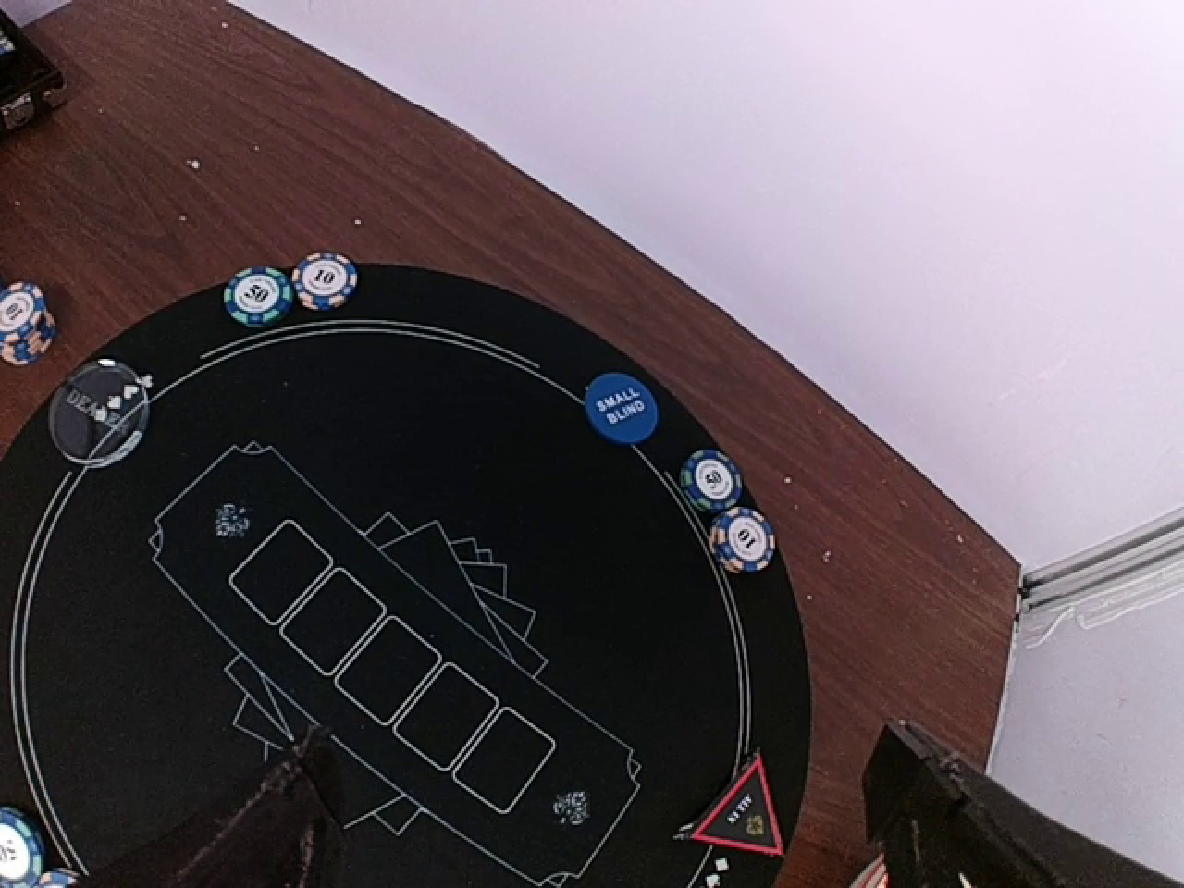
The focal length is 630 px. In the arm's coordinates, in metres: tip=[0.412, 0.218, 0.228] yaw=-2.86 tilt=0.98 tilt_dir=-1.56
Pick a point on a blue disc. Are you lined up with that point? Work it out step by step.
Blue disc: pixel (618, 402)
Spot straight below the gripper: (447, 763)
Error right in the image ≈ 0.088 m
Error up in the image ≈ 0.214 m
Image right, in the arm's axes = (cos(yaw), sin(yaw)) = (cos(-2.86), sin(-2.86)) = (-0.961, -0.278)
Image up, in the arm's axes = (-sin(yaw), cos(yaw)) = (0.278, -0.961)
Move = error right * image right + error up * image up = 0.088 * (-0.961, -0.278) + 0.214 * (0.278, -0.961) = (-0.025, -0.230) m
Goal = tip + move = (0.412, 0.218) + (-0.025, -0.230) = (0.387, -0.012) m
Length of the move = sqrt((-0.025)^2 + (-0.230)^2) = 0.231 m
Lined up (within 0.02 m)? 0.231 >= 0.02, so no
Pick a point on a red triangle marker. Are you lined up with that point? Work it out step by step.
Red triangle marker: pixel (737, 822)
Spot straight below the gripper: (447, 763)
Error right in the image ≈ 0.151 m
Error up in the image ≈ -0.034 m
Image right, in the arm's axes = (cos(yaw), sin(yaw)) = (cos(-2.86), sin(-2.86)) = (-0.961, -0.278)
Image up, in the arm's axes = (-sin(yaw), cos(yaw)) = (0.278, -0.961)
Move = error right * image right + error up * image up = 0.151 * (-0.961, -0.278) + (-0.034) * (0.278, -0.961) = (-0.155, -0.009) m
Goal = tip + move = (0.412, 0.218) + (-0.155, -0.009) = (0.257, 0.209) m
Length of the move = sqrt((-0.155)^2 + (-0.009)^2) = 0.155 m
Lined up (within 0.02 m)? 0.155 >= 0.02, so no
